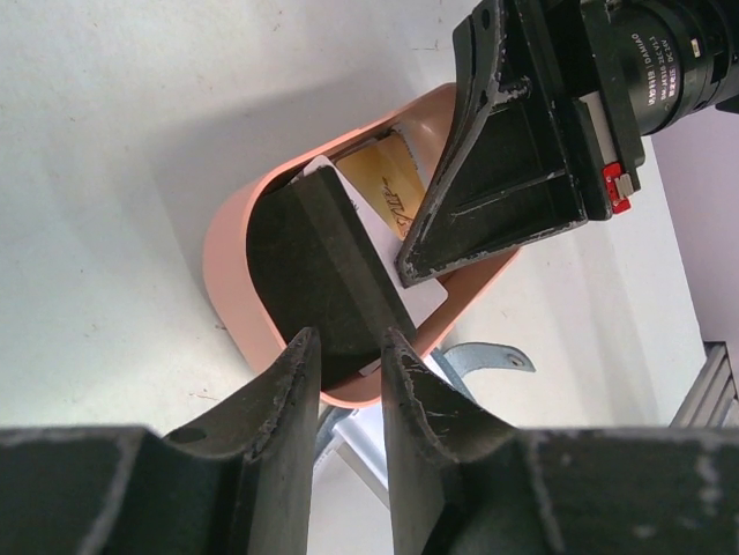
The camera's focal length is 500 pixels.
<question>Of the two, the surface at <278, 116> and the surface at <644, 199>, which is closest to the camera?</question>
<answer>Checking the surface at <278, 116> against the surface at <644, 199>, the one with less depth is the surface at <278, 116>.</answer>
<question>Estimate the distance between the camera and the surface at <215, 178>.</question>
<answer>The surface at <215, 178> lies at roughly 21 cm from the camera.</answer>
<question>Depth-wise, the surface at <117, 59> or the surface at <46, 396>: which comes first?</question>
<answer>In this photo, of the surface at <117, 59> and the surface at <46, 396>, the one closer to the camera is the surface at <46, 396>.</answer>
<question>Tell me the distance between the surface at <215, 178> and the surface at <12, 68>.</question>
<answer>Straight-line distance, the surface at <215, 178> to the surface at <12, 68>: 8 cm.</answer>
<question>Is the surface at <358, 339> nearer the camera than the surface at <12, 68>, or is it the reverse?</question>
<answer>Of the surface at <12, 68> and the surface at <358, 339>, the one nearer the lens is the surface at <12, 68>.</answer>
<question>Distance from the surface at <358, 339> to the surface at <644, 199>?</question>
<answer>The surface at <644, 199> and the surface at <358, 339> sit about 46 cm from each other.</answer>
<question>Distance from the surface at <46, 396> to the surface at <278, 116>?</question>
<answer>The distance of the surface at <278, 116> from the surface at <46, 396> is about 15 cm.</answer>
